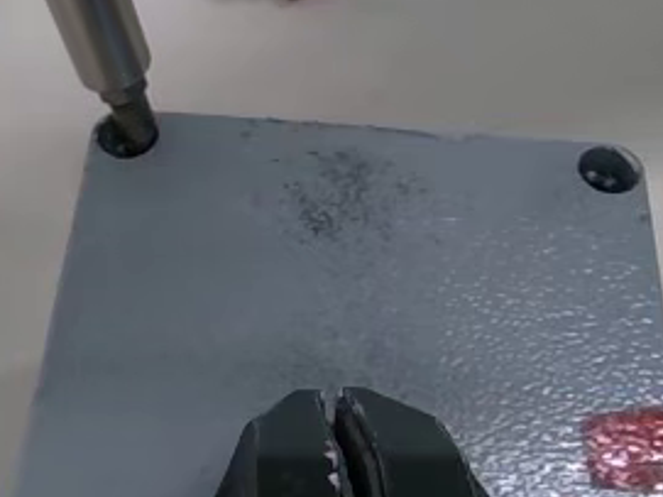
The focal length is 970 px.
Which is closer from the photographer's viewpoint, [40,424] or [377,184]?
[40,424]

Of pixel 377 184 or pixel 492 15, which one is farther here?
pixel 492 15

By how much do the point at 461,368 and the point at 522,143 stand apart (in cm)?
3.5

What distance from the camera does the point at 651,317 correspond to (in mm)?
113

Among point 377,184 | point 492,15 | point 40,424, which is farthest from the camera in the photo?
point 492,15

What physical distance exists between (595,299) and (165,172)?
0.053 m

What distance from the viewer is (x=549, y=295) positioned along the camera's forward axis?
0.113m

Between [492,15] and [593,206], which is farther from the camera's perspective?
[492,15]

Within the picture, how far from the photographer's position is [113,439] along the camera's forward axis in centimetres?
9.8

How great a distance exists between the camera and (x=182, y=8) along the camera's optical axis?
0.738 ft

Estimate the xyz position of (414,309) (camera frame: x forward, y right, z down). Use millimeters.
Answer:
(110, 9, 7)

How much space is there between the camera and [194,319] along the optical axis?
0.108m

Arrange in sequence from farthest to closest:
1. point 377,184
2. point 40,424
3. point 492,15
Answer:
point 492,15 → point 377,184 → point 40,424

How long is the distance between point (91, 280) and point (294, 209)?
2.6cm

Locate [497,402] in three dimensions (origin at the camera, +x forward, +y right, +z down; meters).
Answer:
(0.104, 0.018, 0.017)

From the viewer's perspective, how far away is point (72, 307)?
0.107 m

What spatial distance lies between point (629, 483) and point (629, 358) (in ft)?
0.050

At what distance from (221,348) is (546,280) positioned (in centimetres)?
3.9

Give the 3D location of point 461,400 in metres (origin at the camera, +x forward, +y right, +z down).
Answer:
(0.104, 0.014, 0.016)

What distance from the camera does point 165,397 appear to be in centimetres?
10.2

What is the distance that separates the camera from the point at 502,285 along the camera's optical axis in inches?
4.47

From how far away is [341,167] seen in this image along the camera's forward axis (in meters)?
0.121
